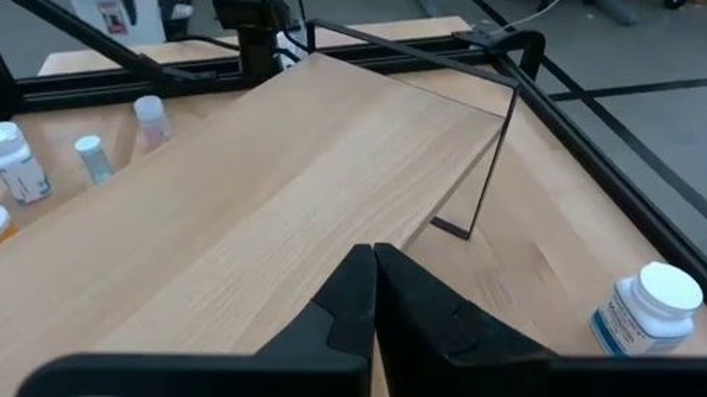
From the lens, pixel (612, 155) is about 190.0 cm away.
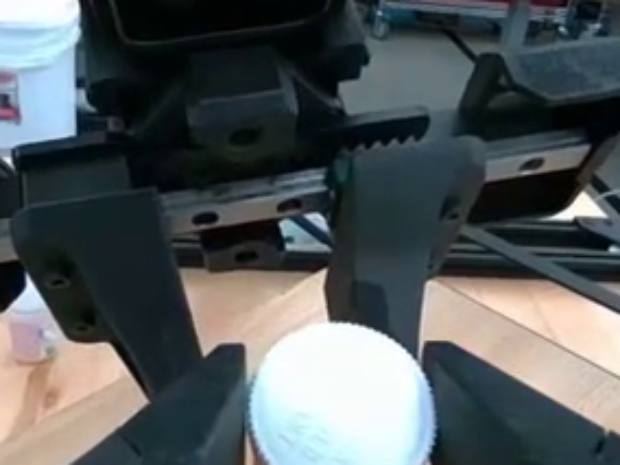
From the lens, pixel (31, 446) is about 22.2 cm away.
